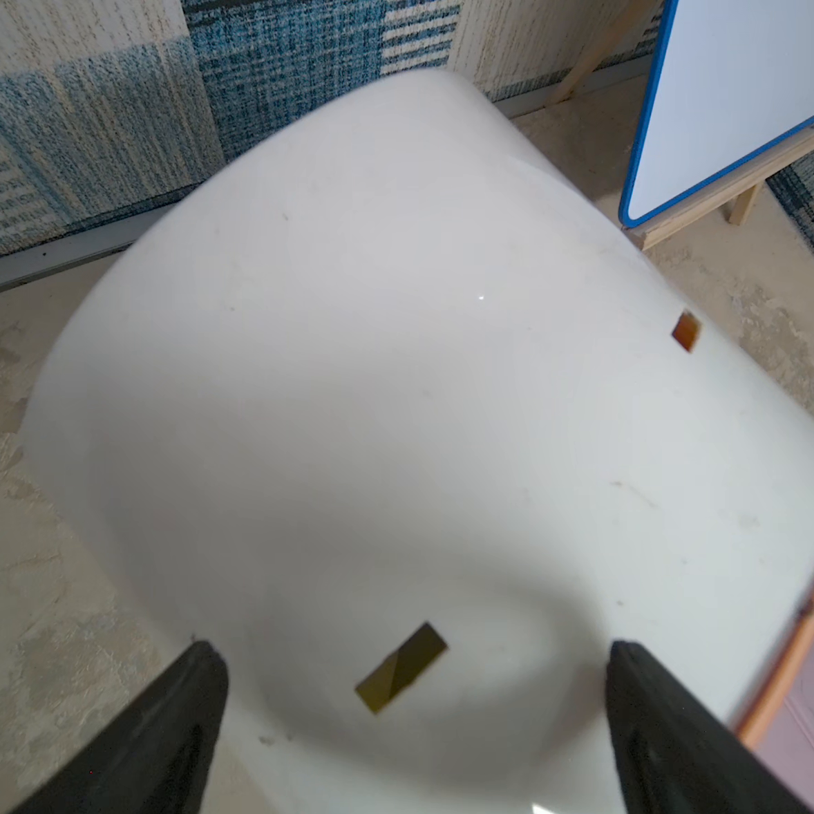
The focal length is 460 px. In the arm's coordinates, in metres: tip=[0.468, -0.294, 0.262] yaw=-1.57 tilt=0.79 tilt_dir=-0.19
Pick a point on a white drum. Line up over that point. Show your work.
White drum: at (424, 394)
Going straight down, the gripper lands at: (355, 588)
Error right in the picture ~ 0.001 m
Error up in the picture ~ 0.054 m
Picture right, in the arm's axes = (cos(yaw), sin(yaw)) = (cos(-1.57), sin(-1.57)) = (0.001, -1.000)
Picture up, in the arm's axes = (-sin(yaw), cos(yaw)) = (1.000, 0.001)
Move = error right * picture right + error up * picture up = 0.001 * (0.001, -1.000) + 0.054 * (1.000, 0.001) = (0.054, -0.001) m
New position = tip + move = (0.468, -0.294) + (0.054, -0.001) = (0.522, -0.295) m
Distance to move = sqrt(0.054**2 + (-0.001)**2) = 0.054 m
Lined up before moving (within 0.02 m)? 0.054 >= 0.02, so no
